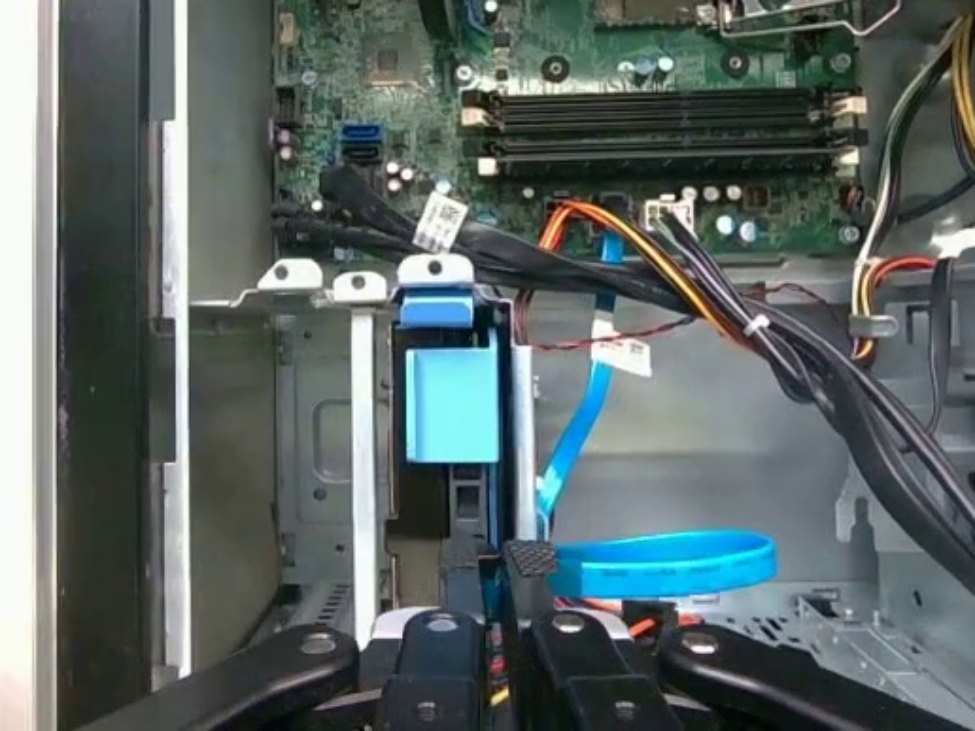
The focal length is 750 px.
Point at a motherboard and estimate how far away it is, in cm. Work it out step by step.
Pixel: (509, 2)
Edge pixels: (276, 40), (855, 40)
Span in the image = 855 - 276 = 579 px
True span ≈ 24.2 cm
Depth = focal length · true span / span in the image = 750 · 24.2 / 579 = 31.3 cm
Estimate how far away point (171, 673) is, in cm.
16.2
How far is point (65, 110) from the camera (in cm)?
16.3
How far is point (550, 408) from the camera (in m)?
0.32
